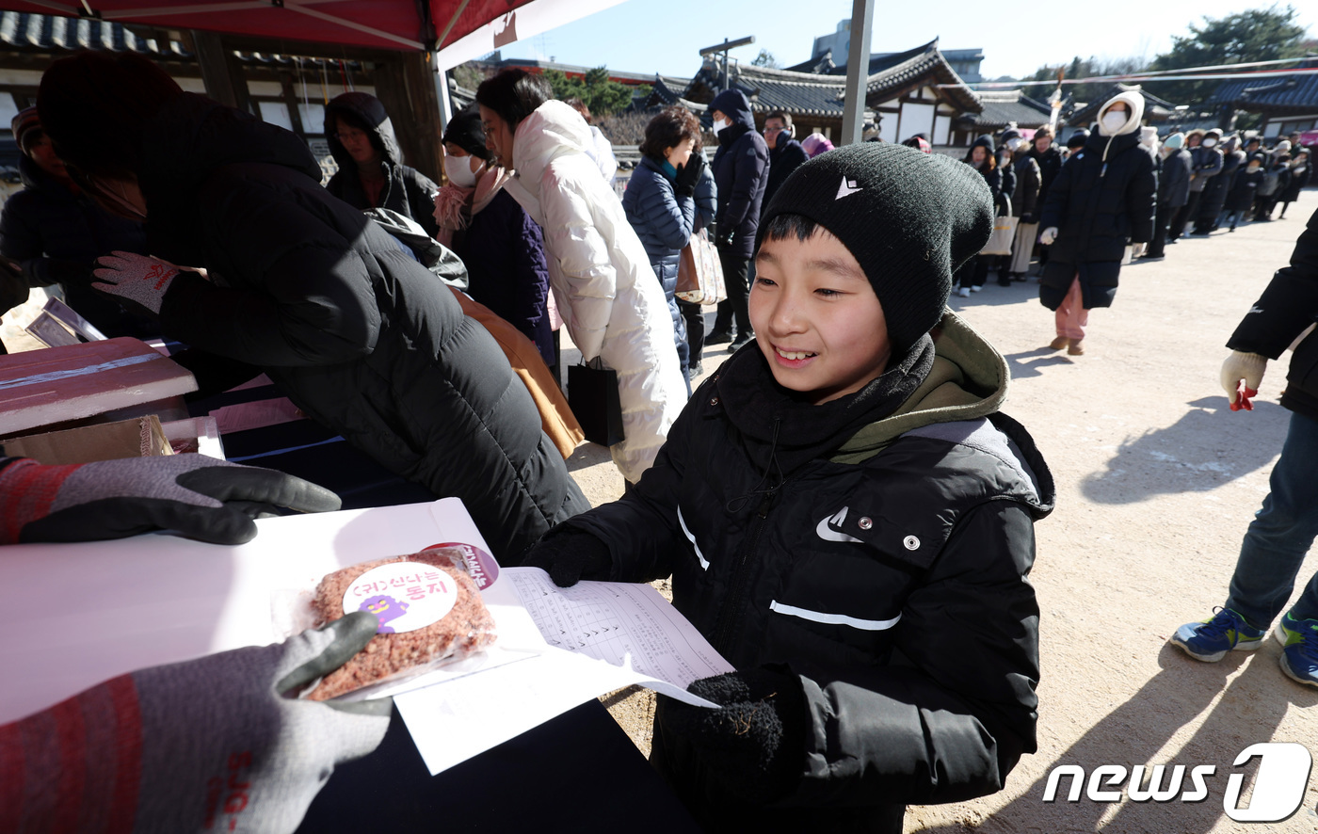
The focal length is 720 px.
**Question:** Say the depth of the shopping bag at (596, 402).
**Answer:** 1.81 meters

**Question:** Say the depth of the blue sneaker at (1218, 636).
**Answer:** 1.59 meters

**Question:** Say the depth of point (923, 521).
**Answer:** 0.75 meters

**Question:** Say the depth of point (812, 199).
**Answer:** 0.84 meters

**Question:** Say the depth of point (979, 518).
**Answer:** 0.75 meters

